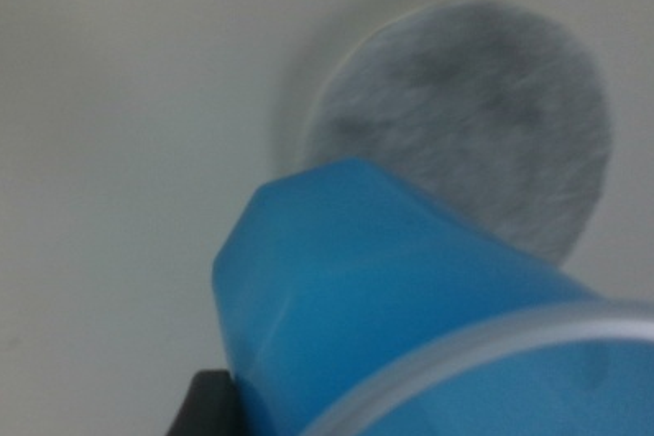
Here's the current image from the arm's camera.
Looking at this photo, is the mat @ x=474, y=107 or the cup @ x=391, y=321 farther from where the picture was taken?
The mat is further.

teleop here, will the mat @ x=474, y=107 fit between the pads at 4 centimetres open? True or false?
False

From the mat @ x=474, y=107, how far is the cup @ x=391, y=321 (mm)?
Estimated: 93 millimetres.

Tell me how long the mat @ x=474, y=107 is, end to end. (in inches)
Approximately 3.5 inches.

